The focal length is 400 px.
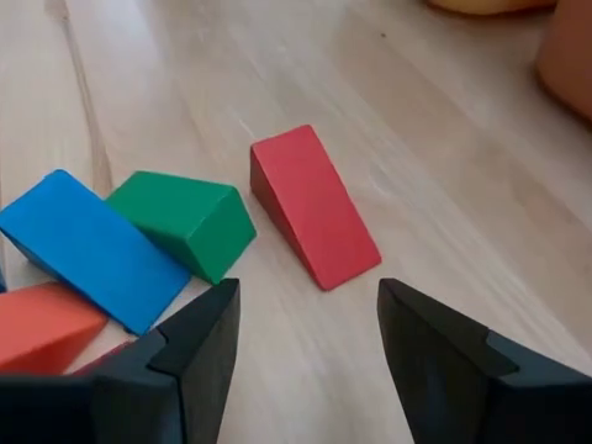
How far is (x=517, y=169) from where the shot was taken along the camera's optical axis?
0.660 ft

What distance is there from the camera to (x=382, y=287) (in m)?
0.10

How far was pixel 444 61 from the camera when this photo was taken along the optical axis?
0.836 feet

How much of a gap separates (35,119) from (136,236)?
0.11 meters

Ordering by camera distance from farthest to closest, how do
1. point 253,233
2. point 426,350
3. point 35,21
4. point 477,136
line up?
point 35,21 > point 477,136 > point 253,233 > point 426,350

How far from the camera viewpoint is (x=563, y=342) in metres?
0.15

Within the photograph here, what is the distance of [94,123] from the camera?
199mm

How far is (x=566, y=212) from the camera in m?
0.19

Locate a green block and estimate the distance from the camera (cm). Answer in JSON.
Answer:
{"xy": [184, 222], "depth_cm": 14.1}

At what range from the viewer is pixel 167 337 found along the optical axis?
0.229 ft

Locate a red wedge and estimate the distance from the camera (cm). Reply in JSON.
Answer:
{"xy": [312, 204], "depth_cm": 16.0}

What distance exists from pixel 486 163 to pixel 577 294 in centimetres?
7.2

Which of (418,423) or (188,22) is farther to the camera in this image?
(188,22)

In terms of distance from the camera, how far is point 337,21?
276 millimetres

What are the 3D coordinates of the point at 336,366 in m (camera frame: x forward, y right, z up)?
(0.136, 0.013, -0.049)

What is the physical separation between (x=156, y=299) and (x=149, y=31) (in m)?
0.19

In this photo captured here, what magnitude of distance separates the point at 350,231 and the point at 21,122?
174 millimetres

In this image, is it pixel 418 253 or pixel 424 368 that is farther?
pixel 418 253

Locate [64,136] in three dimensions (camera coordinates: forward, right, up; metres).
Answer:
(0.192, -0.115, 0.042)
